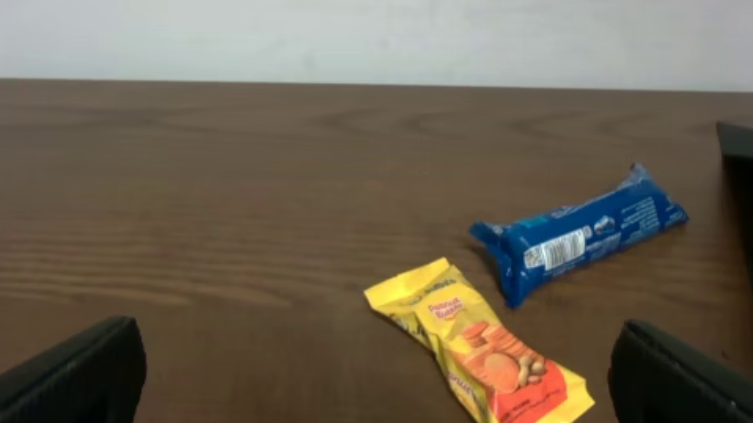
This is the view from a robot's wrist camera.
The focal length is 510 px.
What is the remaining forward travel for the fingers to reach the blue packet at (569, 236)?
8.0in
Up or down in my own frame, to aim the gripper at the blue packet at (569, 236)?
Down
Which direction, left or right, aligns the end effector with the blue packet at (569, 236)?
Right
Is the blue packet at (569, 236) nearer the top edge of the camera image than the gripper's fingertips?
Yes
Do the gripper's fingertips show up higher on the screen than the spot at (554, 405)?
Yes
